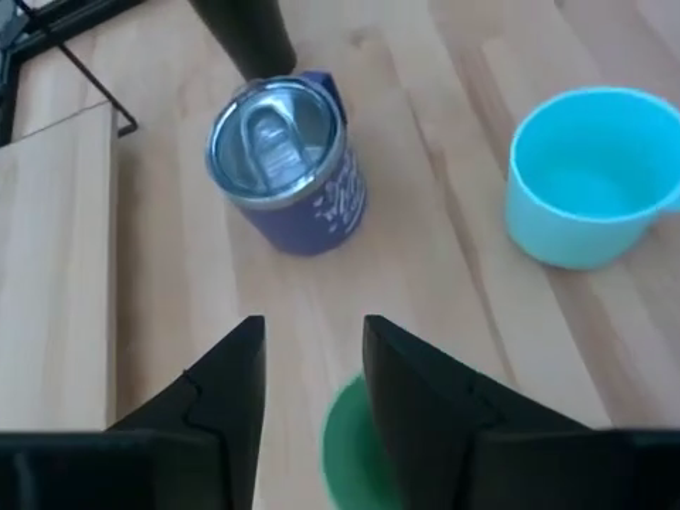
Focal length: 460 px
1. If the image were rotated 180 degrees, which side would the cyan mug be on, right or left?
Left.
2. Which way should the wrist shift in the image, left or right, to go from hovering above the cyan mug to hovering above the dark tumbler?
Left.
